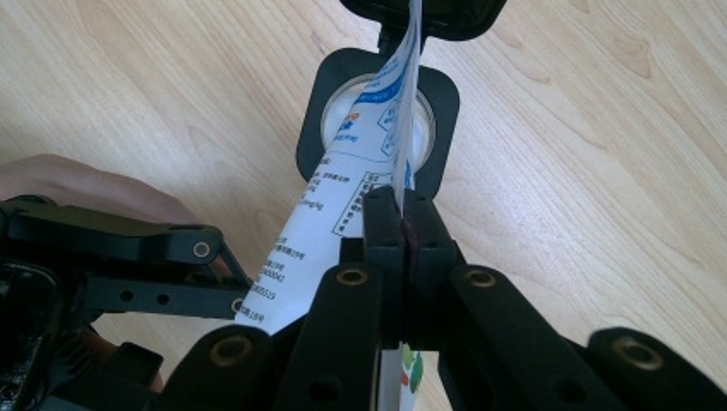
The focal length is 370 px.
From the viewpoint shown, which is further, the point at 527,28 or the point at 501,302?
the point at 527,28

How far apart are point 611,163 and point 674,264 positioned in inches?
3.45

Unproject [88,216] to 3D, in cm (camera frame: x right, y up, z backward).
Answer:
(-7.4, -0.3, -9.9)

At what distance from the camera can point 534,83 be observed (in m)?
0.27

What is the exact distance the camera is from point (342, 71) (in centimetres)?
18.2

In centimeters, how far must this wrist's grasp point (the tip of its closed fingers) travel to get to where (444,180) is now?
16.4

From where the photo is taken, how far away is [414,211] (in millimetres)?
97

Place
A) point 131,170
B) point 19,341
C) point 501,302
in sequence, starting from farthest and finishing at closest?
1. point 131,170
2. point 19,341
3. point 501,302

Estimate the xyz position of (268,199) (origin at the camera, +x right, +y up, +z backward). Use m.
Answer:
(-0.065, 0.005, -0.261)

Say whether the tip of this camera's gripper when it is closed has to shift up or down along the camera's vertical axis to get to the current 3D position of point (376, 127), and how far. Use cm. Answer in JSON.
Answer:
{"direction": "up", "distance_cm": 3.8}

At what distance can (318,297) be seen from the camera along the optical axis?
0.07 metres

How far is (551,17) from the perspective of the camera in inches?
10.67

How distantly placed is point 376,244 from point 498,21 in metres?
0.26

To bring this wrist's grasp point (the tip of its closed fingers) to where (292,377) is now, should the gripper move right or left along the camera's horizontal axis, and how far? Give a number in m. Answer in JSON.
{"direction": "left", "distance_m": 0.018}

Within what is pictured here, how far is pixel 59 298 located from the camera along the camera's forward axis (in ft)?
0.30

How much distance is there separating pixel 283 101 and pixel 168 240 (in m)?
0.19

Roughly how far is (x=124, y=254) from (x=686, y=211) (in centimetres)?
34.9

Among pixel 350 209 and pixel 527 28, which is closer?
pixel 350 209

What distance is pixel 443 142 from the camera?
0.18 m

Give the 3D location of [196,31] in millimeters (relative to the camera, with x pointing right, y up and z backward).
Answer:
(-117, 124, -261)

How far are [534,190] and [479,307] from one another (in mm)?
229

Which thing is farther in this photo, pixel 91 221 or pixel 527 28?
pixel 527 28

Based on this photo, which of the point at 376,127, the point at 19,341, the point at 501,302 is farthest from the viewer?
the point at 376,127

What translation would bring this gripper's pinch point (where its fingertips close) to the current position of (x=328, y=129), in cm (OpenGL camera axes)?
(-2.6, 4.7, -7.2)

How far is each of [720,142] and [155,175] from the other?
0.41 metres

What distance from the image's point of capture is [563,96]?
270mm

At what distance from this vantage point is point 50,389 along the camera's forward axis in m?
0.10
